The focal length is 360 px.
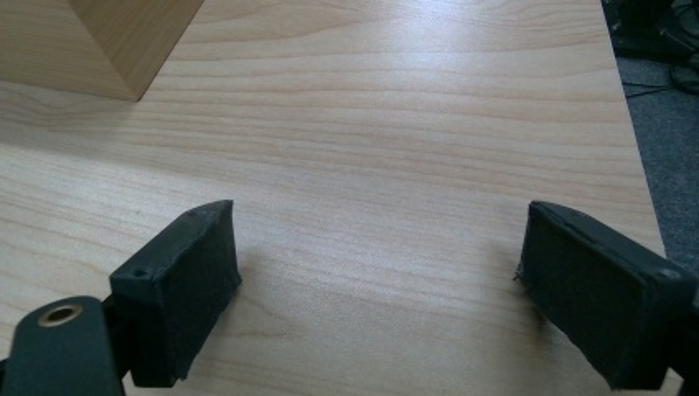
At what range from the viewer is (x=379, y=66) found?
142mm

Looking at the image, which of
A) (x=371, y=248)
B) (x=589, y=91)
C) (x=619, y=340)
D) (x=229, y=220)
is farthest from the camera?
(x=589, y=91)

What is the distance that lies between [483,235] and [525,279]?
0.66 inches

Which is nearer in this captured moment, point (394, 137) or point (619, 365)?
point (619, 365)

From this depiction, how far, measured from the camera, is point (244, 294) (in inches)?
3.90

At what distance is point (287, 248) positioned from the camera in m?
0.105

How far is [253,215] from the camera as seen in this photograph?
0.363 feet

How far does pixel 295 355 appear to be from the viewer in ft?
0.300

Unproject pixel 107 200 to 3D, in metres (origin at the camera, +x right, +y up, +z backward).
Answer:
(-0.077, -0.001, -0.113)

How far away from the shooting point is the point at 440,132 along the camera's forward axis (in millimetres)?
125

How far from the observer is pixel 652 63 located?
1110 mm

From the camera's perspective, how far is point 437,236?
0.350 feet

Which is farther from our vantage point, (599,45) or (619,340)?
(599,45)

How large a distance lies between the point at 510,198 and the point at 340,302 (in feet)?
0.204

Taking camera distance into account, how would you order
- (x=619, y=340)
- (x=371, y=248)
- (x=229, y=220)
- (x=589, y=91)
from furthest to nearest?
(x=589, y=91), (x=371, y=248), (x=229, y=220), (x=619, y=340)

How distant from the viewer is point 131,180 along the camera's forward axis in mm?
117

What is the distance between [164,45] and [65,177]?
2.46 inches

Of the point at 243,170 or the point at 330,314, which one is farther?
the point at 243,170

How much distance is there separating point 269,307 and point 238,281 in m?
0.011

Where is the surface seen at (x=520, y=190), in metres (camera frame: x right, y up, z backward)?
(0.055, 0.002, -0.114)

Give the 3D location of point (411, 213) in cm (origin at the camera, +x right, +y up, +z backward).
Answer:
(1.9, -0.5, -11.1)

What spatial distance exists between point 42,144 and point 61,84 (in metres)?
0.026
